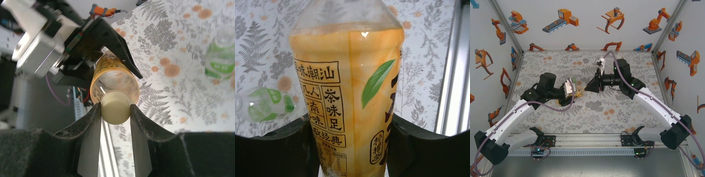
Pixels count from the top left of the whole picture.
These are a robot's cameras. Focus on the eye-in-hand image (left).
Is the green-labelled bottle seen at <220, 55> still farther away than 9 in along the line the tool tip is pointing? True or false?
False.
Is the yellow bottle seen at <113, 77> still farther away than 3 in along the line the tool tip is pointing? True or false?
False.
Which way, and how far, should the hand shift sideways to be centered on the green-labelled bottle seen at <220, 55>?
My estimate is 8.2 in right.
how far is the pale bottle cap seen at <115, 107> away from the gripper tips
Something like 0.5 in.
